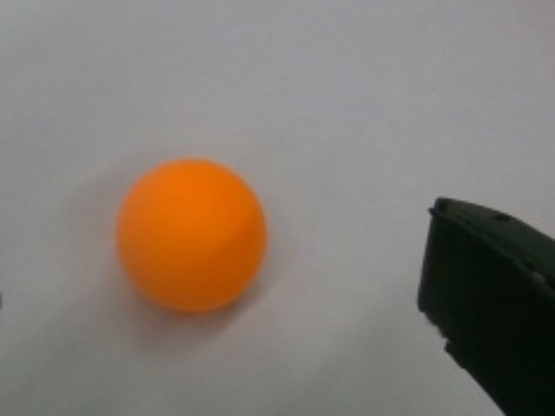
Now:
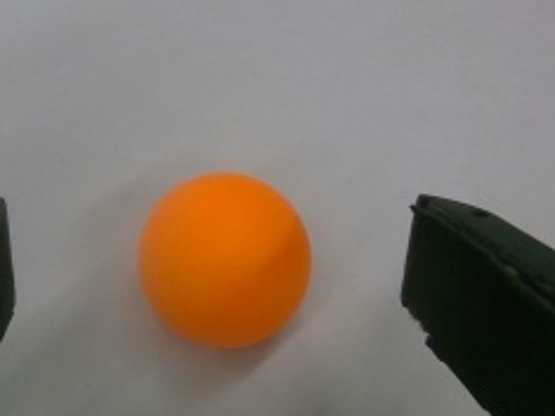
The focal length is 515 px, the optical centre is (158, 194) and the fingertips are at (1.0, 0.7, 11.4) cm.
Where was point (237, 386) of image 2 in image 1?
[205, 346]
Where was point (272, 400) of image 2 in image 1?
[238, 358]
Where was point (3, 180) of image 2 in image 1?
out of view
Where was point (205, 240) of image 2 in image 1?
[174, 220]
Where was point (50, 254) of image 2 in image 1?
[34, 240]
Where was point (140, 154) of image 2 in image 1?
[116, 146]
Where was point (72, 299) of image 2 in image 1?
[54, 280]
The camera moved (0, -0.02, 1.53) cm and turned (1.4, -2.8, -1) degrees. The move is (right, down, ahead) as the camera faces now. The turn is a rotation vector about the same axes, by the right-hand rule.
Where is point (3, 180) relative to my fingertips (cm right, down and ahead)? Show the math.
Same point in image 1: out of view, so can't triangulate
Depth ≈ 14.6 cm
Right of the camera = (x − centre x) × depth ÷ focal length = (3 − 158) × 14.6 ÷ 515 = -4.4 cm
Down from the camera = (y − centre y) × depth ÷ focal length = (180 − 194) × 14.6 ÷ 515 = -0.4 cm
From the fingertips = (right, down, depth) − fingertips = (-4.4, -0.4, 14.6) − (1.0, 0.7, 11.4) = (-5.4, -1.1, 3.2) cm
Between the fingers? no
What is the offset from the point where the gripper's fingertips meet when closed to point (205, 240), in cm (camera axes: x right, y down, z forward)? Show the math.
Same point in image 1: (174, 220)
Lens distortion: small
Without the rotation = (174, 220) rotated by (-1.4, 2.8, 1) degrees = (199, 233)
Disparity in y = 233 − 240 = -7 px, too small to triangulate
Depth ≈ 10.6 cm
Right of the camera = (x − centre x) × depth ÷ focal length = (205 − 158) × 10.6 ÷ 515 = 1.0 cm
Down from the camera = (y − centre y) × depth ÷ focal length = (240 − 194) × 10.6 ÷ 515 = 0.9 cm
From the fingertips = (right, down, depth) − fingertips = (1.0, 0.9, 10.6) − (1.0, 0.7, 11.4) = (0.0, 0.2, -0.8) cm
Between the fingers? yes
